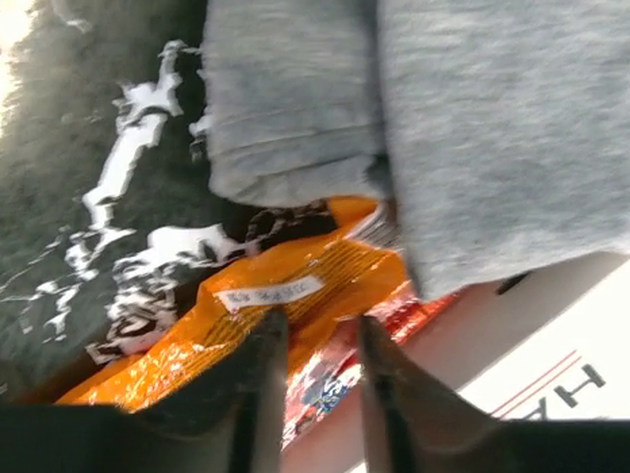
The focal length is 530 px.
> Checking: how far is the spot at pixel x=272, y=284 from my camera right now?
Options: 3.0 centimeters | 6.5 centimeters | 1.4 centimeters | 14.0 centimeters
14.0 centimeters
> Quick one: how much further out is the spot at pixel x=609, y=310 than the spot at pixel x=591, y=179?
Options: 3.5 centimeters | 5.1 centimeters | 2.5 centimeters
2.5 centimeters
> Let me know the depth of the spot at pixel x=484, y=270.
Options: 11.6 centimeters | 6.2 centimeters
11.6 centimeters
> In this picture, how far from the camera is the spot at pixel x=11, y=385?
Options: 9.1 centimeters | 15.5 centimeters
15.5 centimeters
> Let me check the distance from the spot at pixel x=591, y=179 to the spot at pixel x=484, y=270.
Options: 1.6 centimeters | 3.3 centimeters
3.3 centimeters
